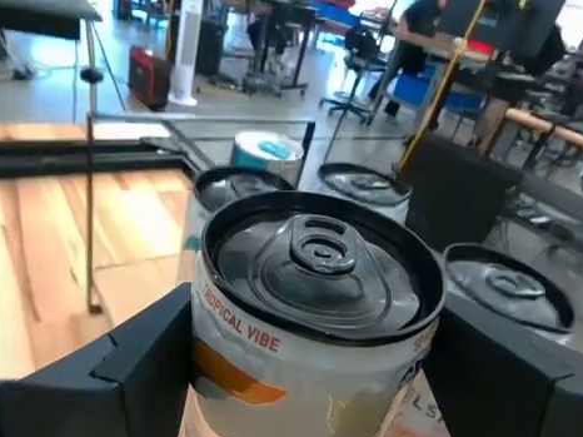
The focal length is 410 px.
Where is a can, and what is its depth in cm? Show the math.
Pixel: (318, 287)
Edge pixels: (193, 321), (437, 321)
Apparent size = 437 − 193 = 244 px
Actual size ≈ 4.9 cm
Distance = focal length × actual size / apparent size = 410 × 4.9 / 244 = 8.2 cm
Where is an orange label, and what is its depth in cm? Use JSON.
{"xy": [257, 393], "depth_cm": 7.7}
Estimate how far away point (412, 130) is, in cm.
455.4
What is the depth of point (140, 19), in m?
4.511
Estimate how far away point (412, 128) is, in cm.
457.2
